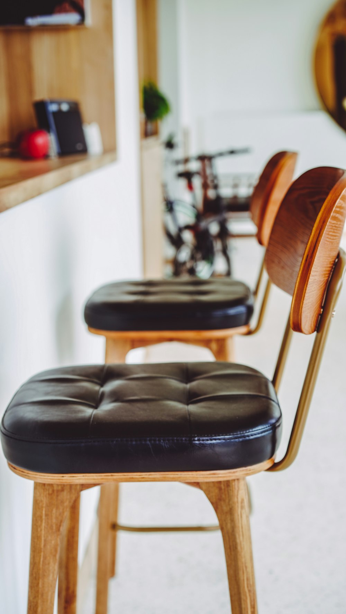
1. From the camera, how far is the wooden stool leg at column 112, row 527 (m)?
About 2.256 metres
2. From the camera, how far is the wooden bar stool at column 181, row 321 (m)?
About 2.145 metres
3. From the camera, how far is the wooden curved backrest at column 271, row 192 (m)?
About 2.263 metres
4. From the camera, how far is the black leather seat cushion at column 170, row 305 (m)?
About 2.161 metres
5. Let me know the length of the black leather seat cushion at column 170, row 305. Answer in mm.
About 377 millimetres
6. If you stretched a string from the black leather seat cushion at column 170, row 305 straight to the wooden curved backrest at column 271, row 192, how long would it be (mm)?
About 371 millimetres
